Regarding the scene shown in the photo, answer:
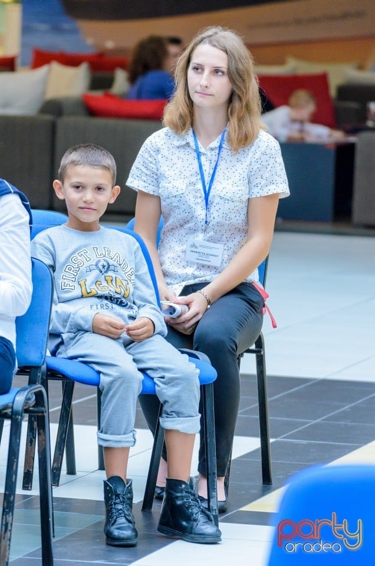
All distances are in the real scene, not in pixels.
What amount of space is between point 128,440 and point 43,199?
1347cm

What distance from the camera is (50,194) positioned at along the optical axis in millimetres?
17701

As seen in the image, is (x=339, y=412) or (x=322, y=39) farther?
(x=322, y=39)

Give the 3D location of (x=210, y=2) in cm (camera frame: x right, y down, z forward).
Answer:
(28, -336, 2448)

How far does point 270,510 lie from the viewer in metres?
4.85

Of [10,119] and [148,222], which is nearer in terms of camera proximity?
[148,222]

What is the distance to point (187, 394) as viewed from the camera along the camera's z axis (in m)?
4.41

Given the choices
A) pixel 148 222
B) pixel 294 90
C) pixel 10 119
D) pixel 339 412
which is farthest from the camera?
pixel 294 90

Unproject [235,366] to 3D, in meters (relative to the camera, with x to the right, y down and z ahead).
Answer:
(0.11, 0.20, 4.85)

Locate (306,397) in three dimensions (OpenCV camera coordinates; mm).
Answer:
(419, 403, 7189)

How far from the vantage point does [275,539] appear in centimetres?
189

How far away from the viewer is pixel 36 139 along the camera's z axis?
57.6ft

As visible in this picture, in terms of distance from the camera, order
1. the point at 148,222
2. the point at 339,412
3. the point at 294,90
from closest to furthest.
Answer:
the point at 148,222 < the point at 339,412 < the point at 294,90

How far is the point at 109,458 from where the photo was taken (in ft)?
14.4

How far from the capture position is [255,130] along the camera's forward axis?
5239 mm

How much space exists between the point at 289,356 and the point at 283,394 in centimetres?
120

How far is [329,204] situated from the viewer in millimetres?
17822

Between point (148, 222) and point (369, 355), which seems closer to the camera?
point (148, 222)

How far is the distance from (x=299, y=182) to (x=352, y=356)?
9.27m

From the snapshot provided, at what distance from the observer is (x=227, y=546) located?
14.3ft

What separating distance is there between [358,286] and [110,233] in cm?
732

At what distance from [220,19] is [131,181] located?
19530 millimetres

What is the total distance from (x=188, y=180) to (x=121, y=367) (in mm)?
1030
